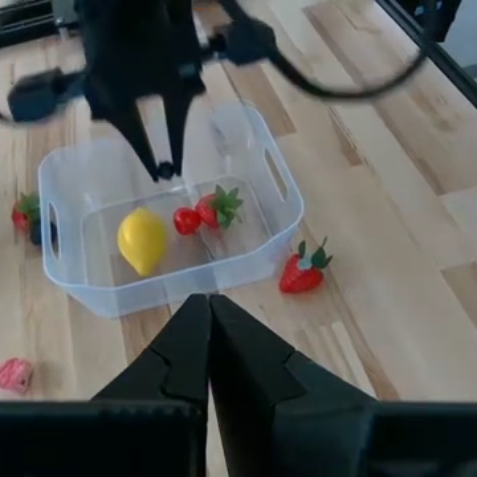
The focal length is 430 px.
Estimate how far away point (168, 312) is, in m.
0.36
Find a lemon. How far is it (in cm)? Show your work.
Location: (141, 236)
Endpoints: (123, 219), (161, 258)
Apparent size = sqrt((161 - 123)^2 + (258 - 219)^2) = 54 px
True size: about 4.6 cm
Depth = focal length * true size / apparent size = 430 * 4.6 / 54 = 36.6 cm
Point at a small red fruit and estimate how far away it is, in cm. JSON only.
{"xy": [188, 219], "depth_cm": 39.1}
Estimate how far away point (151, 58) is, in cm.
27.4
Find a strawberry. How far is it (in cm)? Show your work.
Location: (302, 277)
Endpoints: (289, 259), (322, 271)
Apparent size = sqrt((322 - 289)^2 + (271 - 259)^2) = 35 px
True size: about 2.8 cm
Depth = focal length * true size / apparent size = 430 * 2.8 / 35 = 34.4 cm
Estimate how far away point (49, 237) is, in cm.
35.9
